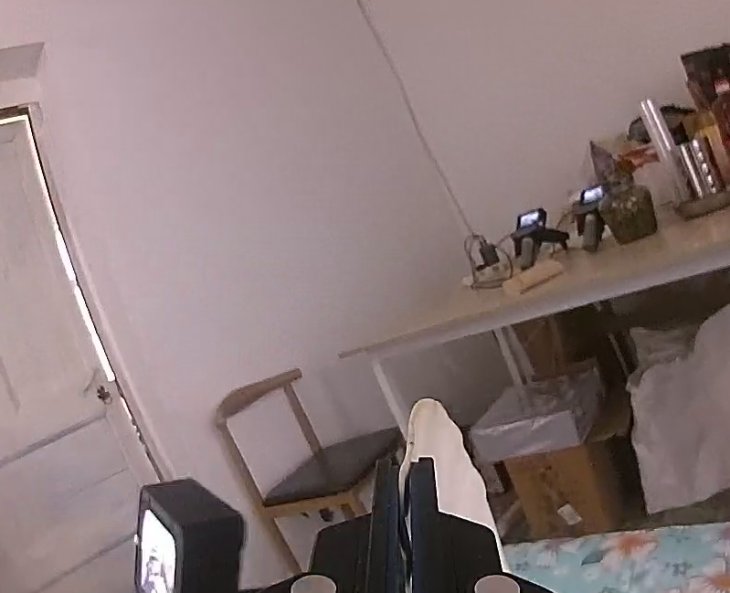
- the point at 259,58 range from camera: 2.19 m.
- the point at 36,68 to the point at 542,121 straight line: 1.98 m.
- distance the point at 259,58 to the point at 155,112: 0.57 m.
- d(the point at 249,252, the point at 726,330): 1.51 m.
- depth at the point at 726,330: 1.22 m.
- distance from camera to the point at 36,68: 1.64 m.
